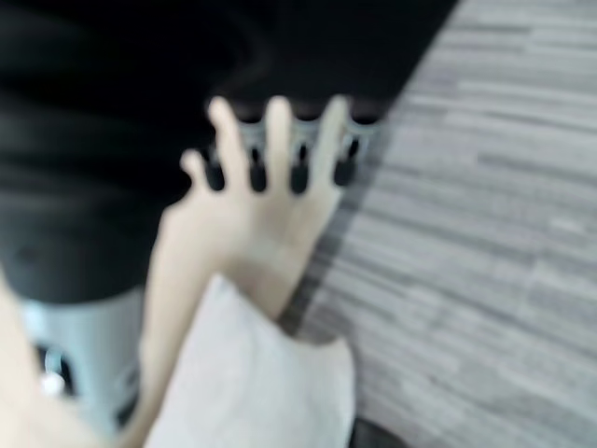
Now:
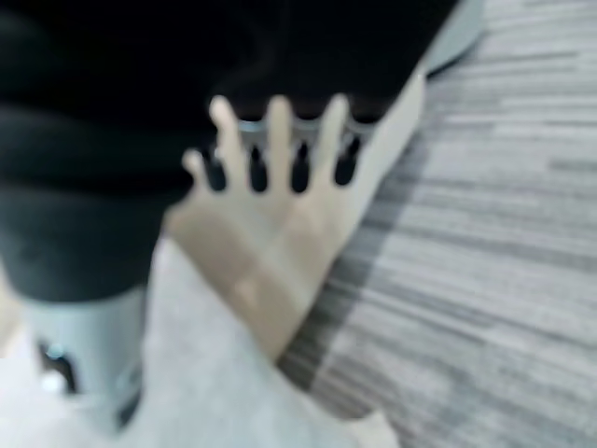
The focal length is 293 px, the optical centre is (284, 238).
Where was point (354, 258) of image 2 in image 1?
[330, 234]
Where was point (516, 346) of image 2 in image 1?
[427, 298]
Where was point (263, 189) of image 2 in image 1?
on the gripper
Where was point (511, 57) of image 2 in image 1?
[476, 27]
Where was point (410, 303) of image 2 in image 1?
[366, 269]
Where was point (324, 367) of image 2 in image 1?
[309, 313]
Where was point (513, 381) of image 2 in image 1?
[422, 319]
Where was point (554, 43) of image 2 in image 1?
[516, 14]
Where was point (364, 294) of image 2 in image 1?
[336, 262]
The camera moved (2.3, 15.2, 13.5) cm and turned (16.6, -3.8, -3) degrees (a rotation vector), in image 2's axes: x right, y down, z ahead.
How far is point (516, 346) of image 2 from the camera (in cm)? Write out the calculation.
In image 1: (427, 298)
Lens distortion: small
With the camera's turn undone = (427, 298) rotated by (-16.6, 3.8, 3) degrees = (465, 409)
Shift in y = 409 − 346 = 63 px
Pixels from centre = 409 − 238 = 171 px
Depth = (focal length × move down − pixels from centre × move ahead) / shift = (293 × 15.2 − 171 × 13.5) / 63 = (4453.6 − 2308.5) / 63 = 2145.1 / 63 = 34.0 cm
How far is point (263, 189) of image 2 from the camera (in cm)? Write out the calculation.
In image 1: it moves with the camera, so can't triangulate
Depth by eye ≈ 15.5 cm
